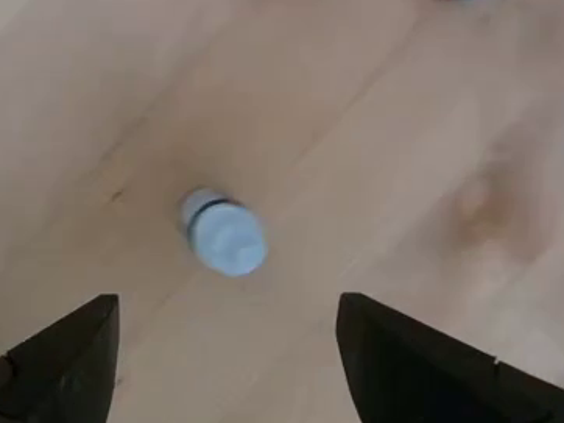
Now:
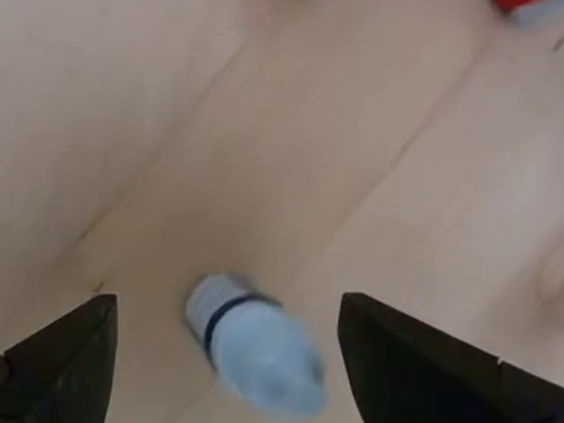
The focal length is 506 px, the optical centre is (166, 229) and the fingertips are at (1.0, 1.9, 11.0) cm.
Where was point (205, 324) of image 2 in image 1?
[189, 217]
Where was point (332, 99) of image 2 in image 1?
[299, 58]
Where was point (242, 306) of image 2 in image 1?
[218, 206]
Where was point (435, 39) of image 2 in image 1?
[383, 13]
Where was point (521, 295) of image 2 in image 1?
[441, 219]
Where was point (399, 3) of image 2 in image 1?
out of view
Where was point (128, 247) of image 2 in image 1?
[137, 167]
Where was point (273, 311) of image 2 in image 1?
[241, 211]
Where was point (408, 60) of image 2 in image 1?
[361, 29]
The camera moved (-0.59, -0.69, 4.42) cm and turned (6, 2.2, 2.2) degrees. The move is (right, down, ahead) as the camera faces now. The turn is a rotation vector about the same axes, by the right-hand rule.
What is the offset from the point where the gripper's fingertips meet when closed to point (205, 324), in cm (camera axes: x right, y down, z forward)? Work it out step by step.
Same point in image 1: (189, 217)
Lens distortion: small
Without the rotation = (189, 217) rotated by (-6, -2.2, -2.2) degrees = (170, 270)
Parallax in y = 270 − 324 = -54 px
Pixels from centre = 270 − 229 = 41 px
Depth = (focal length × move down − pixels from centre × move ahead) ÷ parallax = (506 × (-0.69) − 41 × 4.42) ÷ (-54) = (-349.14 − 181.22) ÷ (-54) = -530.36 ÷ (-54) = 9.8 cm
Right of the camera = (x − centre x) × depth ÷ focal length = (205 − 166) × 9.8 ÷ 506 = 0.8 cm
Down from the camera = (y − centre y) × depth ÷ focal length = (324 − 229) × 9.8 ÷ 506 = 1.8 cm
From the fingertips = (right, down, depth) − fingertips = (0.8, 1.8, 9.8) − (1.0, 1.9, 11.0) = (-0.2, -0.1, -1.2) cm
Is that point where the fingertips would close? yes
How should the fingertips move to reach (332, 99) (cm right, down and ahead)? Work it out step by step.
Same point in image 1: (299, 58)
Lens distortion: small
Without the rotation = (299, 58) rotated by (-6, -2.2, -2.2) degrees = (269, 112)
Parallax in x = 269 − 332 = -63 px
Pixels from centre = 269 − 166 = 103 px
Depth = (focal length × move right − pixels from centre × move ahead) ÷ parallax = (506 × (-0.59) − 103 × 4.42) ÷ (-63) = (-298.54 − 455.26) ÷ (-63) = -753.8 ÷ (-63) = 12.0 cm
Right of the camera = (x − centre x) × depth ÷ focal length = (332 − 166) × 12.0 ÷ 506 = 3.9 cm
Down from the camera = (y − centre y) × depth ÷ focal length = (99 − 229) × 12.0 ÷ 506 = -3.1 cm
From the fingertips = (right, down, depth) − fingertips = (3.9, -3.1, 12.0) − (1.0, 1.9, 11.0) = (2.9, -5.0, 1.0) cm
Is that point where the fingertips would close? no
